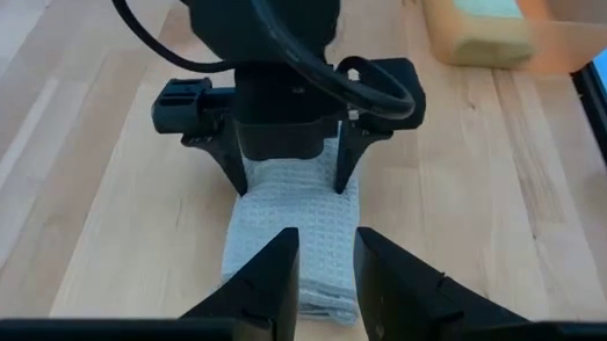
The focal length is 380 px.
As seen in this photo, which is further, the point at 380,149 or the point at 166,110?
the point at 380,149

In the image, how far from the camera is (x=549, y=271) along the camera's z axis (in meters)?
0.310

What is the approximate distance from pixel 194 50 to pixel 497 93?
0.332m

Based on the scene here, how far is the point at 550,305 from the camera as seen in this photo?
295 mm

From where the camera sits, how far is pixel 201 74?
39.0 cm

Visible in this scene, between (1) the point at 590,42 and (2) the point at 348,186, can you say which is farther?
(1) the point at 590,42

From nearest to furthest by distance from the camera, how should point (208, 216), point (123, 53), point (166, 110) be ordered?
point (166, 110) < point (208, 216) < point (123, 53)

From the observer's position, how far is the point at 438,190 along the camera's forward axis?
0.341 meters

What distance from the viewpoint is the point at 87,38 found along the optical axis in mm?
408

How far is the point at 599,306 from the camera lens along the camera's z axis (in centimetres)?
29.8

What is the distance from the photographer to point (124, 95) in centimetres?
37.0

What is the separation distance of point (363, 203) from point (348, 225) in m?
0.045

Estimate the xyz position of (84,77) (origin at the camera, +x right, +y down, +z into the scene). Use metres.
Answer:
(-0.225, -0.096, 0.378)

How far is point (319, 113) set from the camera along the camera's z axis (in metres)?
0.205

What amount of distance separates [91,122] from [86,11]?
0.171 metres

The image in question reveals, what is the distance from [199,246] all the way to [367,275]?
230 mm

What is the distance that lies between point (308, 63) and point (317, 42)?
0.013 meters

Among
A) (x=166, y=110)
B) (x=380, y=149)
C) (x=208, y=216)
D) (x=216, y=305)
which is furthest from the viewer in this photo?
(x=380, y=149)

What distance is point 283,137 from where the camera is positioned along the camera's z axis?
0.210 meters

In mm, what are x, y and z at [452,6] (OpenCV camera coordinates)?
(152, -169, 396)

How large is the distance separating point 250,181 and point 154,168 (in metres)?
0.091

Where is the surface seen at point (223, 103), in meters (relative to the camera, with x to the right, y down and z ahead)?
(-0.056, -0.047, 0.264)
